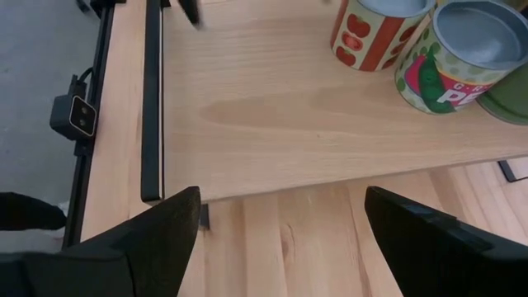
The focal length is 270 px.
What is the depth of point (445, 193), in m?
0.340
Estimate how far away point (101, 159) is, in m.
0.355
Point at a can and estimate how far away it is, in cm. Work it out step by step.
Position in the image: (470, 49)
Endpoints: (433, 16), (487, 89)
Apparent span = sqrt((487 - 433)**2 + (89 - 16)**2) = 91 px
Real span ~ 6.4 cm
Distance = focal length * real span / apparent span = 270 * 6.4 / 91 = 19.0 cm
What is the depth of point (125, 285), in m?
0.057
